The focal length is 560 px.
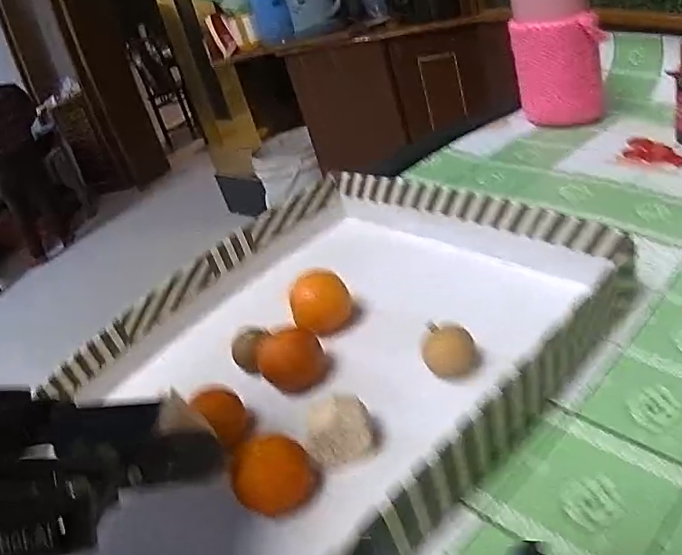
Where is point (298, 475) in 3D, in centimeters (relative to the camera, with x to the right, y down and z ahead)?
(-1.7, 7.3, 19.9)

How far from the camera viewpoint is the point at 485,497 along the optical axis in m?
0.19

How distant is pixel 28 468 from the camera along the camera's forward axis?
0.427ft

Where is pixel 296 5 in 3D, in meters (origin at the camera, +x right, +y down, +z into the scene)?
(-0.162, -0.817, 1.525)

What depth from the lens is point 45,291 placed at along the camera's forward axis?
2769 millimetres

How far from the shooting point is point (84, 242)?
3.17 m

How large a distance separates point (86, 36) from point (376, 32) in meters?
2.69

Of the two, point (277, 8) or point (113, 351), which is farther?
point (277, 8)

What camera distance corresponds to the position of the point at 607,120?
1.515ft

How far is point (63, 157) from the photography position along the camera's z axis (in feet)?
11.29

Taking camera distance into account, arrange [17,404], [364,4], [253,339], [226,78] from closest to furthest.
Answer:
1. [17,404]
2. [253,339]
3. [364,4]
4. [226,78]

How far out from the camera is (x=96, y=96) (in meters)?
3.37

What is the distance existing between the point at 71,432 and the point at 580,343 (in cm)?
20.7

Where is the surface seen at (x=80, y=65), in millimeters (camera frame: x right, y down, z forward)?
(-1754, -1485, 3246)

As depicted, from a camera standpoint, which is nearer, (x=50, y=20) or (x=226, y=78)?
(x=226, y=78)

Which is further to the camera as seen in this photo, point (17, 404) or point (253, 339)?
point (253, 339)

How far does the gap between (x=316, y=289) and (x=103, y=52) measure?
12.440 ft

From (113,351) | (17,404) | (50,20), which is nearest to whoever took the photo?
(17,404)

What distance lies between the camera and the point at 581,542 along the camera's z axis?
0.521 feet

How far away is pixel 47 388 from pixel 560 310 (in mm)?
284

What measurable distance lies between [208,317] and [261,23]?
64.01 inches

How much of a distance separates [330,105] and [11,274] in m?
2.79

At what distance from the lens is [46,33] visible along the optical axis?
12.565 ft
